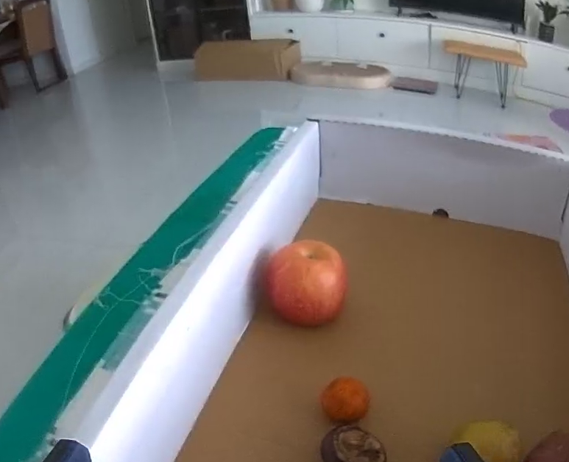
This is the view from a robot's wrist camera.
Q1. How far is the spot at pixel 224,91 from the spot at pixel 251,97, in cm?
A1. about 25.1 cm

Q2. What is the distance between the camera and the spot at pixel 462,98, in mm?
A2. about 2434 mm

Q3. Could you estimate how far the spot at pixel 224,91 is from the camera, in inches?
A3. about 106.9 in

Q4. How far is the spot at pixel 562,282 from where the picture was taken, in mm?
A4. about 392 mm

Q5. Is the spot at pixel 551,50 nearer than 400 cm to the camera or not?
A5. yes

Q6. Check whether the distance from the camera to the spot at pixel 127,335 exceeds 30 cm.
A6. yes

